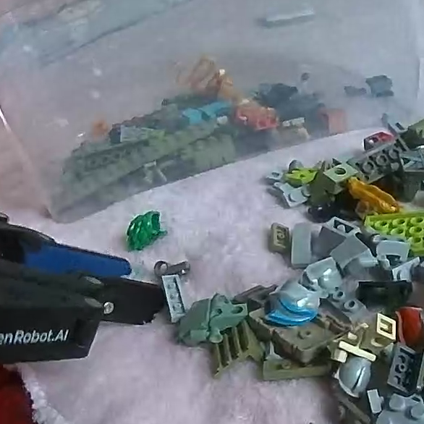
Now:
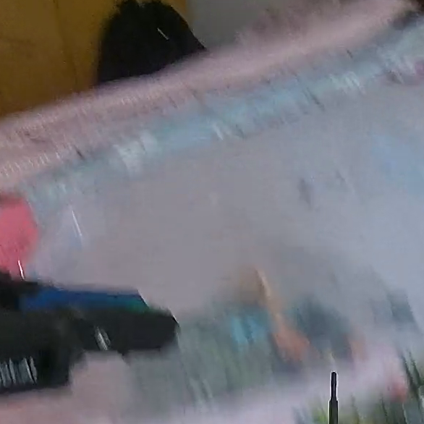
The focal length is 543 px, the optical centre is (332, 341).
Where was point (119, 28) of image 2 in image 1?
out of view
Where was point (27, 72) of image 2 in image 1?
out of view
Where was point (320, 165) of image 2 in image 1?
[278, 5]
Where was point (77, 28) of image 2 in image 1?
out of view
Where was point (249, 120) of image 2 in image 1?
out of view
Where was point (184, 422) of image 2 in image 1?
[129, 205]
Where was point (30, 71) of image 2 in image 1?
out of view
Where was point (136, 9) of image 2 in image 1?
out of view
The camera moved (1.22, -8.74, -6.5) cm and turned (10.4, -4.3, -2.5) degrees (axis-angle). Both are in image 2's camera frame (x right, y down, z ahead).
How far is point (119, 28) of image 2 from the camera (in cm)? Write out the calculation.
Match in image 1: out of view, so can't triangulate
Estimated depth ≈ 222.4 cm
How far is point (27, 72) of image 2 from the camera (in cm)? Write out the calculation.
Match in image 1: out of view, so can't triangulate
Estimated depth ≈ 198.7 cm
